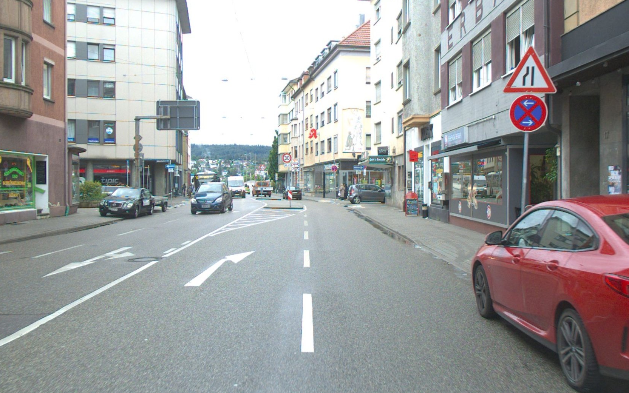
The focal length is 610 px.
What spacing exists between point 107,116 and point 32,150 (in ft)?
93.4

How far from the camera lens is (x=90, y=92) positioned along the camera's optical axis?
5208 centimetres

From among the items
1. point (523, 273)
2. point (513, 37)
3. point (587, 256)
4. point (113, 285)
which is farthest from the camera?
point (513, 37)

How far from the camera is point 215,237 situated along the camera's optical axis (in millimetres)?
17420

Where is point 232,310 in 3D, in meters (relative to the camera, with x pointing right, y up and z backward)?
(-1.01, -1.34, -7.50)

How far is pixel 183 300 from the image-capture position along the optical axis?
317 inches

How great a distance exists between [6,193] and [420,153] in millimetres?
18308

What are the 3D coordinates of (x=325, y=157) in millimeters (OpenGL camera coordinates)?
(1257, 4204, -68566)

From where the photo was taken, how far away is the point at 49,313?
736cm

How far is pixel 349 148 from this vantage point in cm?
6017

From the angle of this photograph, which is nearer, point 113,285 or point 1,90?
point 113,285

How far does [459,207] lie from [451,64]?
496 cm

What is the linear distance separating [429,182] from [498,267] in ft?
71.7

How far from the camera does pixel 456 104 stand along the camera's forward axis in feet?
69.3

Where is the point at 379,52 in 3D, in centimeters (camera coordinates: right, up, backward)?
(466, 983, -4355)

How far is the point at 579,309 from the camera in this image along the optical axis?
481 centimetres

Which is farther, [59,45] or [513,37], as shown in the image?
[59,45]

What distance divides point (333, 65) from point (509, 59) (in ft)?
160

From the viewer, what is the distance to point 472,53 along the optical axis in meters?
19.1

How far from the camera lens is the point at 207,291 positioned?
349 inches

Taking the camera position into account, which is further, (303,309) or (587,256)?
(303,309)

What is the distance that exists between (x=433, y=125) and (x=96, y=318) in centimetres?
2137

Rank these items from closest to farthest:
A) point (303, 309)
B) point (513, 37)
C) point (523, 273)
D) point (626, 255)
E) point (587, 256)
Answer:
point (626, 255) < point (587, 256) < point (523, 273) < point (303, 309) < point (513, 37)
